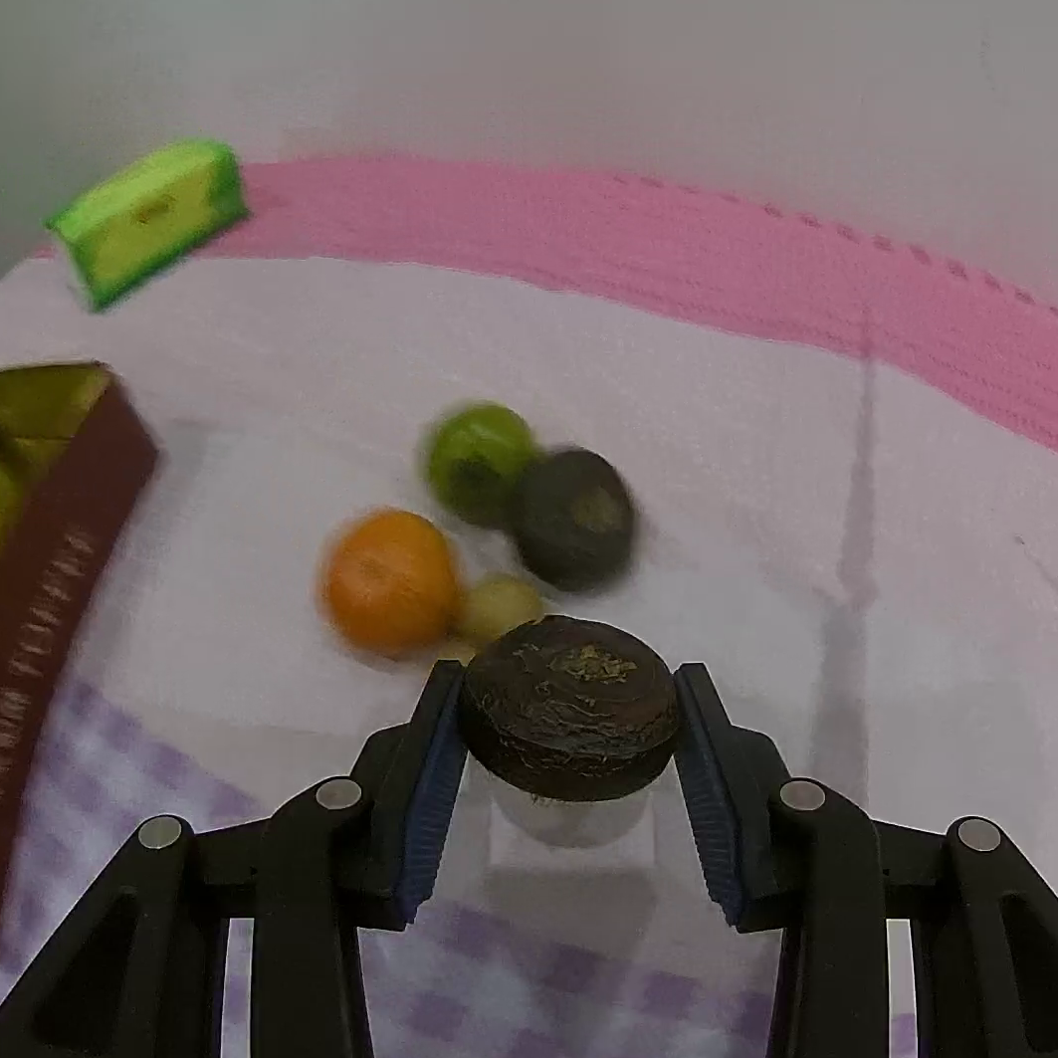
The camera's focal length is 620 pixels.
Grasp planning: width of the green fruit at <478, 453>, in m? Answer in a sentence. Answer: The real-world width of the green fruit at <478, 453> is close to 0.030 metres.
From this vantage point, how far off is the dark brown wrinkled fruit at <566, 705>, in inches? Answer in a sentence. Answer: Along the camera's viewing axis, the dark brown wrinkled fruit at <566, 705> is 4.0 inches out.
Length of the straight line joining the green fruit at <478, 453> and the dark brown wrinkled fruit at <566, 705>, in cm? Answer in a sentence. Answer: Taking depth into account, the green fruit at <478, 453> and the dark brown wrinkled fruit at <566, 705> are 9.6 centimetres apart.
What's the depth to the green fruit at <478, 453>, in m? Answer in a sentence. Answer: The green fruit at <478, 453> has a depth from the camera of 0.180 metres.
